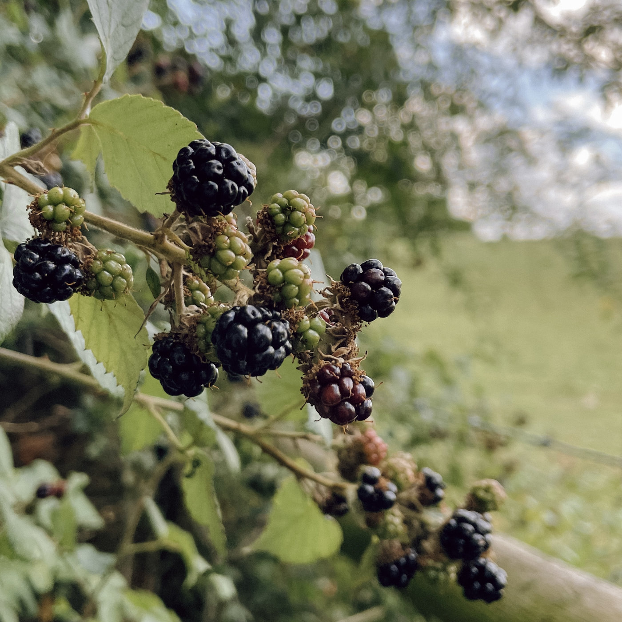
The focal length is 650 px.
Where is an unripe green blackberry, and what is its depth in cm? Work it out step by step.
Pixel: (228, 252)
Opposite edges: (220, 281), (234, 214)
Size in pixels = √((234 − 220)² + (281 − 214)²) = 68 px
Real size ≈ 1.5 cm
Distance = focal length × real size ÷ size in pixels = 650 × 1.5 ÷ 68 = 14.3 cm
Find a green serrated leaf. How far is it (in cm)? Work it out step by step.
Pixel: (141, 147)
Opposite edges: (129, 95), (155, 216)
Size in pixels = √((155 − 129)² + (216 − 95)²) = 124 px
Real size ≈ 3.1 cm
Distance = focal length × real size ÷ size in pixels = 650 × 3.1 ÷ 124 = 16.2 cm
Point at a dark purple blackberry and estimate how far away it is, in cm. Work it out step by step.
Pixel: (209, 178)
Opposite edges: (173, 175), (254, 183)
Size in pixels = √((254 − 173)² + (183 − 175)²) = 81 px
Real size ≈ 1.8 cm
Distance = focal length × real size ÷ size in pixels = 650 × 1.8 ÷ 81 = 14.4 cm
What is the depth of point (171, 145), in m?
0.16
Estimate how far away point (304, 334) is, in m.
0.15
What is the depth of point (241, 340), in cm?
13.5
